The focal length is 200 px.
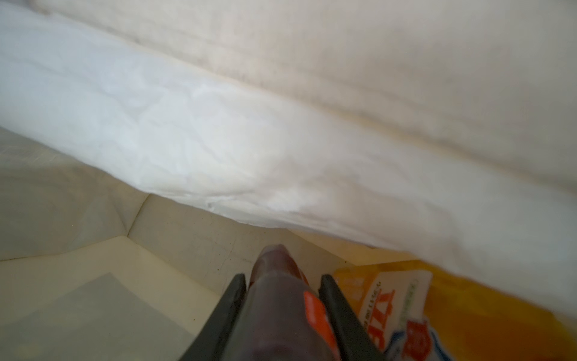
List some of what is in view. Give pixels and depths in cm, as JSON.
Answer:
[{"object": "big orange bottle", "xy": [468, 312], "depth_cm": 7.9}]

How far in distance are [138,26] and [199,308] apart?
0.754ft

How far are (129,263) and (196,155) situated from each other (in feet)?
0.683

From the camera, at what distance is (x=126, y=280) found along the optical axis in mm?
189

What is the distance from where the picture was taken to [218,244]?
25.1 centimetres

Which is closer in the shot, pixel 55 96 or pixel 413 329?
pixel 55 96

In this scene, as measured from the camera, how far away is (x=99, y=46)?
0.066 meters

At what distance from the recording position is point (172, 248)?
0.243 meters

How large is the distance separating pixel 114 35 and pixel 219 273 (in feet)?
0.758

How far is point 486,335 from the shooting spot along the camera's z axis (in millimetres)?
73

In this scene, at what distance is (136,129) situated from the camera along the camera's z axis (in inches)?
2.63

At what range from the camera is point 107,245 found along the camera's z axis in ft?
0.671

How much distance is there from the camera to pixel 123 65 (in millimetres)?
65

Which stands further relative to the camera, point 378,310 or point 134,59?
point 378,310

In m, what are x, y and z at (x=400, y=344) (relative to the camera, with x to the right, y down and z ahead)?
(0.052, 0.071, 0.089)

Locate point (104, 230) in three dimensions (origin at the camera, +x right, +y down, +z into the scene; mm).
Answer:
(-193, 58, 218)

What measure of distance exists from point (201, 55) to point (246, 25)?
16 millimetres

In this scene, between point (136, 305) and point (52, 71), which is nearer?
point (52, 71)
